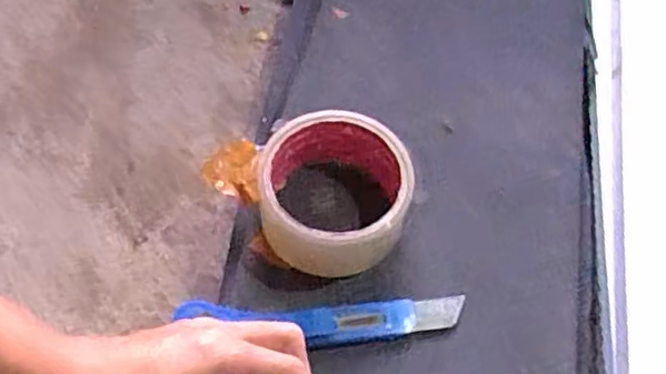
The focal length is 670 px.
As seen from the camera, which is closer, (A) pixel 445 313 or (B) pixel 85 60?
(A) pixel 445 313

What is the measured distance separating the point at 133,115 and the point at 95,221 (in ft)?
0.319

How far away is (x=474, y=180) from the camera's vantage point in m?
0.443

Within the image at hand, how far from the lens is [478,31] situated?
499mm

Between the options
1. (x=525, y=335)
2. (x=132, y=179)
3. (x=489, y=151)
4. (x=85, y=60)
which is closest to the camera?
(x=525, y=335)

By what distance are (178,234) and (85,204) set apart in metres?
0.073

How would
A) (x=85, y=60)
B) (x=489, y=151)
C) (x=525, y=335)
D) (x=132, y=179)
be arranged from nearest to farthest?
(x=525, y=335), (x=489, y=151), (x=132, y=179), (x=85, y=60)

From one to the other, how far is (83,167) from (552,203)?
33.6 cm

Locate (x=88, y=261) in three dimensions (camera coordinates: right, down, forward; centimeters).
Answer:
(-16.9, 5.1, 46.7)

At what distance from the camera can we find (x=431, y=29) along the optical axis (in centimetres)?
49.6

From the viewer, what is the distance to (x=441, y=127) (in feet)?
1.532

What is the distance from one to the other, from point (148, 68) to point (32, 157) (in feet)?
0.387

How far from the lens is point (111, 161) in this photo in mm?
511

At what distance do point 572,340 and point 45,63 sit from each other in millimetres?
450

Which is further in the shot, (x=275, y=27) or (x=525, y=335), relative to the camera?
(x=275, y=27)

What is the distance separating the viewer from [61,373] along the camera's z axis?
28.1cm

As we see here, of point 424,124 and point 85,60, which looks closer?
point 424,124

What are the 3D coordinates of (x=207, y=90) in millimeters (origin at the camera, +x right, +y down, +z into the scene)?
(-102, -79, 550)

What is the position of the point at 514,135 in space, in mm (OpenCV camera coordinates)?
(124, -35, 461)

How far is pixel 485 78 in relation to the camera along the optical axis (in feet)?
1.589

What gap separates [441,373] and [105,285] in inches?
9.21

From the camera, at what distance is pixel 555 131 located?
466mm

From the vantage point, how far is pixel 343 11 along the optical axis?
518 mm
